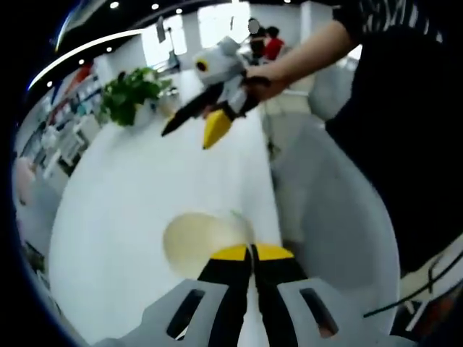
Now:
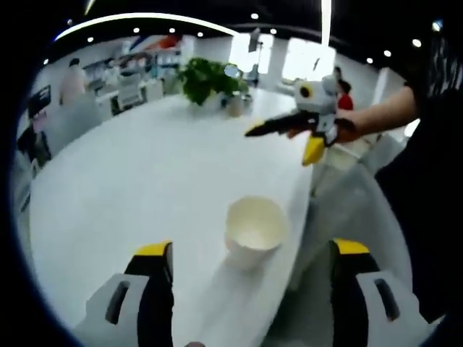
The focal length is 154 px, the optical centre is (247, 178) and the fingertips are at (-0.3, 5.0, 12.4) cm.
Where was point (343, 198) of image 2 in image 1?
[301, 159]
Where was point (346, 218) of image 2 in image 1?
[311, 180]
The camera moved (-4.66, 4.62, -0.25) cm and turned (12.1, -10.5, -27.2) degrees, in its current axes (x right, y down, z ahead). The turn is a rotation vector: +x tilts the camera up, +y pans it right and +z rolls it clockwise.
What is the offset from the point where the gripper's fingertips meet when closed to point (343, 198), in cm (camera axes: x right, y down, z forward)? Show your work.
In image 1: (301, 159)
Lens distortion: too large to triangulate
Depth by eye ≈ 26.3 cm
Right of the camera ≈ 19.2 cm
Down from the camera ≈ 4.1 cm
From the fingertips = (right, down, depth) − fingertips = (19.2, 4.1, 26.3) − (-0.3, 5.0, 12.4) = (19.5, -0.9, 13.9) cm
Would closing now pinch that exact spot? no
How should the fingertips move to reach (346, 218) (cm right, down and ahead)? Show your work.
In image 1: (311, 180)
Lens distortion: too large to triangulate
Depth by eye ≈ 22.8 cm
Right of the camera ≈ 17.9 cm
Down from the camera ≈ 7.3 cm
From the fingertips = (right, down, depth) − fingertips = (17.9, 7.3, 22.8) − (-0.3, 5.0, 12.4) = (18.2, 2.3, 10.4) cm
Would closing now pinch that exact spot? no
